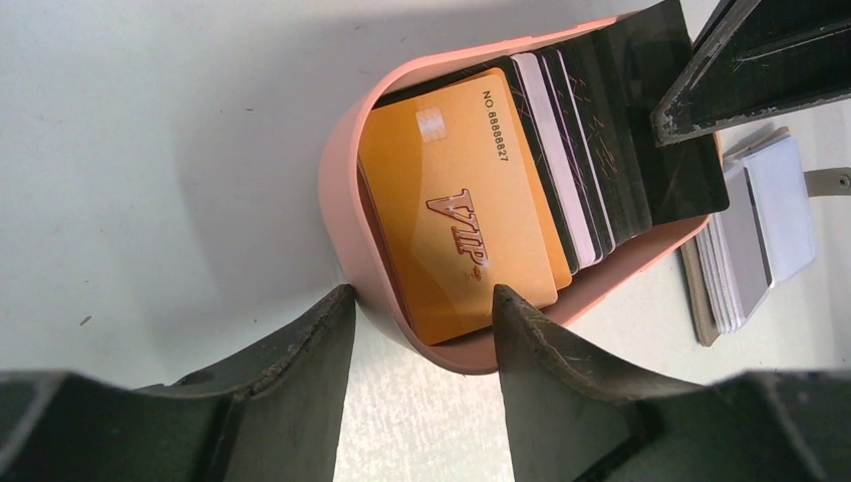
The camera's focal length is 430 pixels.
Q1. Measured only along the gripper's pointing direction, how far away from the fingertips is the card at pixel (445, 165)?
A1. Approximately 3.3cm

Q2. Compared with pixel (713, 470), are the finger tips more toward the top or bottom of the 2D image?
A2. Top

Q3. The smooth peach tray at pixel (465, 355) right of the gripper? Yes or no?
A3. Yes

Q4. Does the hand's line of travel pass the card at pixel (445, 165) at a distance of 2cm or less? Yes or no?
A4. No

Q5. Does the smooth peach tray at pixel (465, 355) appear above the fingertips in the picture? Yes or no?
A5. No

